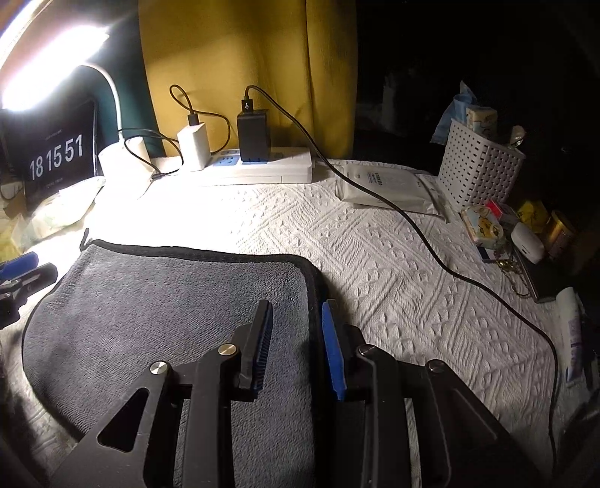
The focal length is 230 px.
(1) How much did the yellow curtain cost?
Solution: I can't tell its price from the photo.
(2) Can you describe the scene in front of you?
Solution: I see a table covered with a white textured cloth, with a dark-edged grey cloth or mat lying in front and black gripper fingers reaching in from the bottom. At the back, chargers are plugged into a white power strip in front of a yellow curtain, with a bright lamp and a digital display on the left. On the right are a holder with items in it and an assortment of small objects, with a black cable running down across the table.
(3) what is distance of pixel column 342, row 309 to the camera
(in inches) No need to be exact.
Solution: 7 inches
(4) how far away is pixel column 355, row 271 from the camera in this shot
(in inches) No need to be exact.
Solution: 8 inches
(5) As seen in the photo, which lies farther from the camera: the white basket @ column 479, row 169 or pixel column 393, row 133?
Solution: pixel column 393, row 133
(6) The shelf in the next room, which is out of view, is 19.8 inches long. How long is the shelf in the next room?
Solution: 19.8 inches
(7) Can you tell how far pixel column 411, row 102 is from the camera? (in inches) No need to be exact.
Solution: 11 inches
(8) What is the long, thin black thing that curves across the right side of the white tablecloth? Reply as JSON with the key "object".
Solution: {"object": "cable"}
